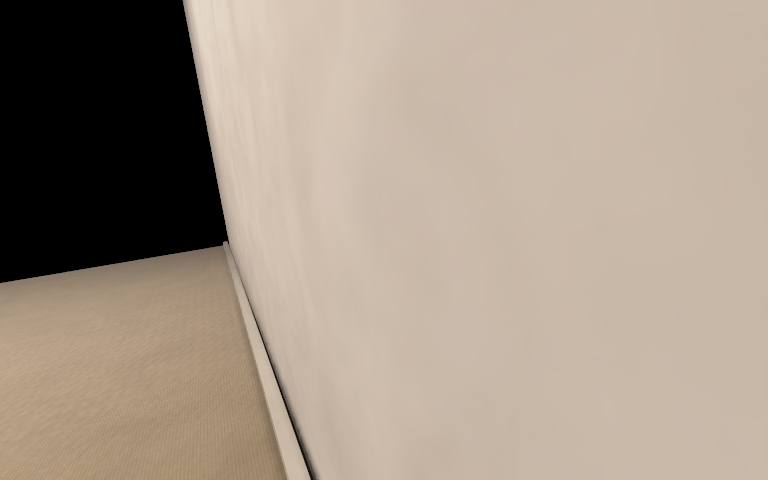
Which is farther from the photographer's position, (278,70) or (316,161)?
(278,70)

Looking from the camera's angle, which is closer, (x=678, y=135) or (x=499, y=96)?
(x=678, y=135)

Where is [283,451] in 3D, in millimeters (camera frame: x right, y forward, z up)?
(-351, 1199, -738)

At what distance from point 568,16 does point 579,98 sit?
0.035m

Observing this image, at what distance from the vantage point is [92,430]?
1508 millimetres

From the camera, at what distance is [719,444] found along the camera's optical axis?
0.411 ft

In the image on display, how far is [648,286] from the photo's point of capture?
0.137m

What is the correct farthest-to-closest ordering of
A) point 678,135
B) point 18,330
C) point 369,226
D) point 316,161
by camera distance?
1. point 18,330
2. point 316,161
3. point 369,226
4. point 678,135

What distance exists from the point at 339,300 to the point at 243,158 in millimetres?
1043

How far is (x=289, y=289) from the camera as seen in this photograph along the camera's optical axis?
36.34 inches

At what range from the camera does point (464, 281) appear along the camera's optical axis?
0.242m

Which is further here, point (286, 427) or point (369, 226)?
point (286, 427)

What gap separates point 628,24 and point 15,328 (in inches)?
157.64

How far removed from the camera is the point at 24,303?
3262 millimetres

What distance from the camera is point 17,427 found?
5.144 ft

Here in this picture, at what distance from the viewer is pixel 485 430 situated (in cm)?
25.1

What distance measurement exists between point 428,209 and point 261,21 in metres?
0.616

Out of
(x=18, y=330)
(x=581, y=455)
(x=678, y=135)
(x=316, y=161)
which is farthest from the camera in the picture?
(x=18, y=330)

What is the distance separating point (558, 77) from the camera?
15.5 centimetres

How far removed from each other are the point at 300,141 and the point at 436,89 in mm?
375

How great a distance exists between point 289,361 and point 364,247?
3.127ft

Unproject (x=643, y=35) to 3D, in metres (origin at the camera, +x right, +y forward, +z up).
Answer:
(0.094, 0.124, 0.074)

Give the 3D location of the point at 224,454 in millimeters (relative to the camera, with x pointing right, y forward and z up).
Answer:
(-613, 1320, -824)
